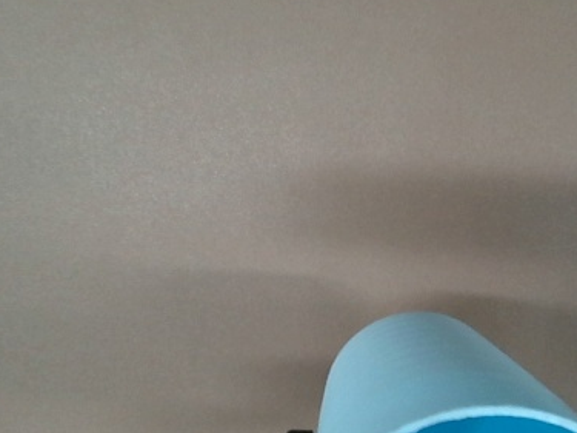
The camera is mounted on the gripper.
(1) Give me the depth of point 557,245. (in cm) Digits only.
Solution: 23.0
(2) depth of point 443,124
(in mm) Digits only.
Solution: 235
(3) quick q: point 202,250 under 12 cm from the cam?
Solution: No
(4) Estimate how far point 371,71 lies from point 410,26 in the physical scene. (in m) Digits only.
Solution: 0.023
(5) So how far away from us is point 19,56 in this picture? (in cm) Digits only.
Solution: 25.7
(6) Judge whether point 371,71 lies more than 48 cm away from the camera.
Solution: No
